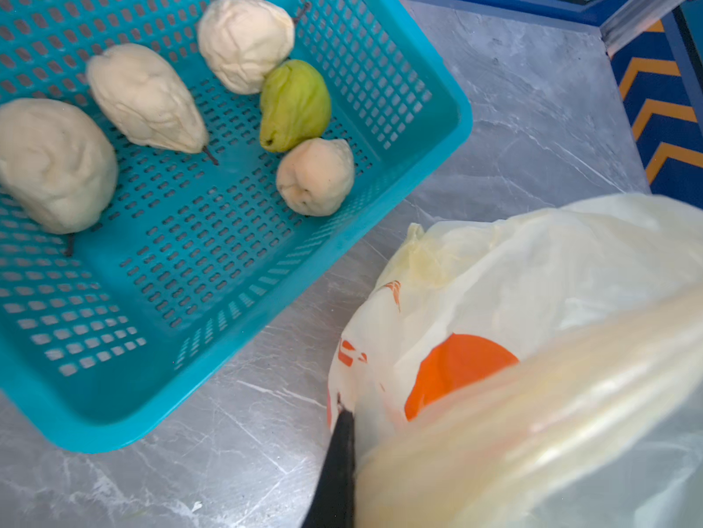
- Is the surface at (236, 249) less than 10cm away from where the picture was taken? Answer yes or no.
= No.
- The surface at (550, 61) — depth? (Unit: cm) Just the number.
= 47.7
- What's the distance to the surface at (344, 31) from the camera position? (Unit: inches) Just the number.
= 11.5
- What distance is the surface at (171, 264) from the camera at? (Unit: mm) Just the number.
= 263
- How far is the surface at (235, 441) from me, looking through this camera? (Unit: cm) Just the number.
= 25.9
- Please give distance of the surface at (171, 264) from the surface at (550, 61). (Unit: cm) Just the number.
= 61.7
